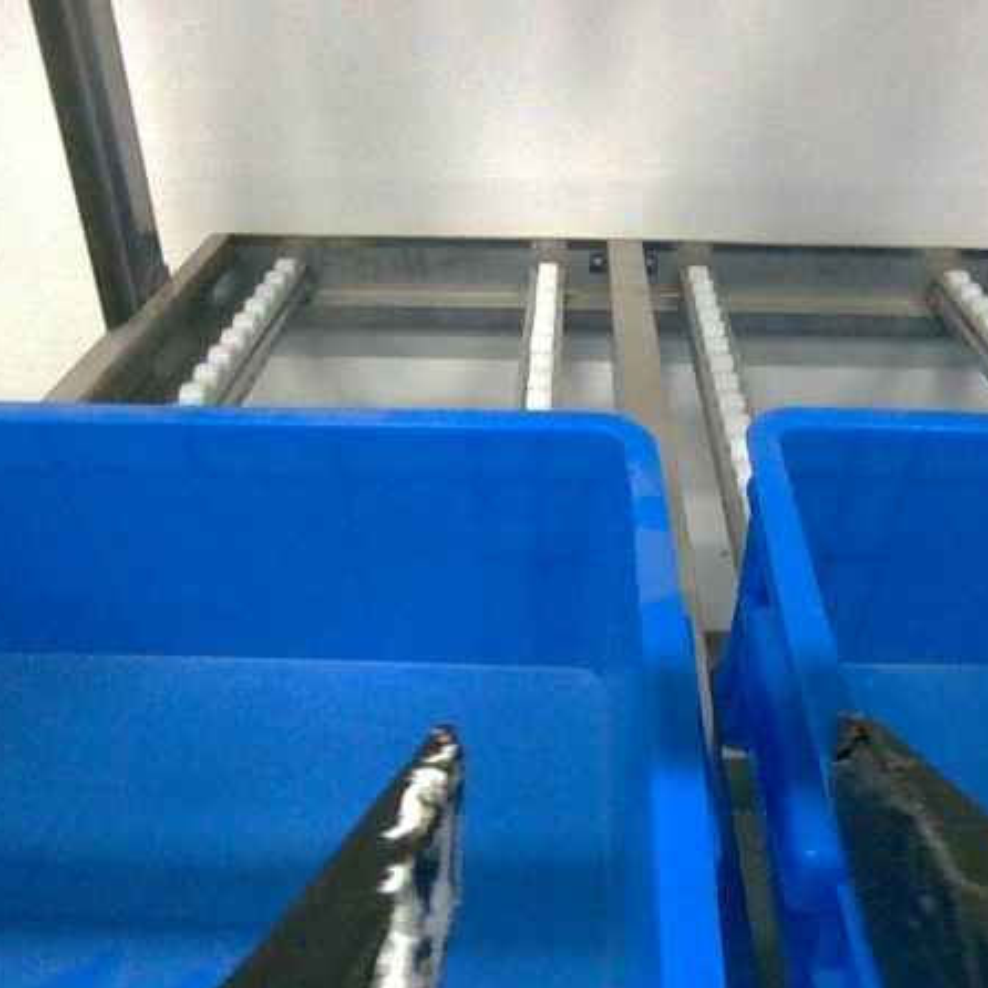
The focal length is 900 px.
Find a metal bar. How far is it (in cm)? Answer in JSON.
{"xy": [78, 38], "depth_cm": 73.2}
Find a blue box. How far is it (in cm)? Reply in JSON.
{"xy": [151, 641], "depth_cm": 48.3}
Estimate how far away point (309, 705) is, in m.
0.469
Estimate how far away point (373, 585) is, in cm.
45.4
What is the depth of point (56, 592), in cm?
46.2
